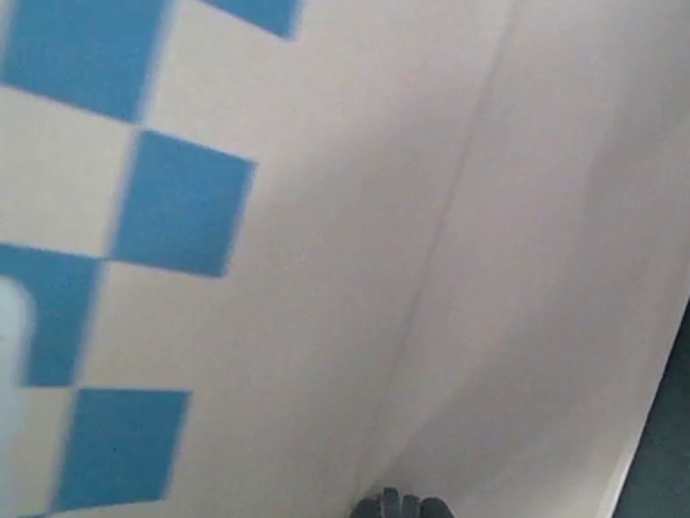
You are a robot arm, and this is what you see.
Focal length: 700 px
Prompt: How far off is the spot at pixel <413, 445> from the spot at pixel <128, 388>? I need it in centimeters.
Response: 4.6 cm

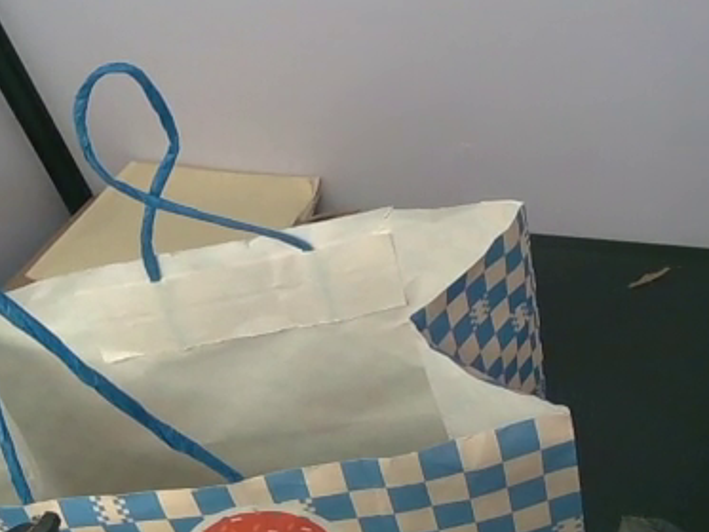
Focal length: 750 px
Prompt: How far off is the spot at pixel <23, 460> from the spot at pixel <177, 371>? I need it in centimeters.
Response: 8.4 cm

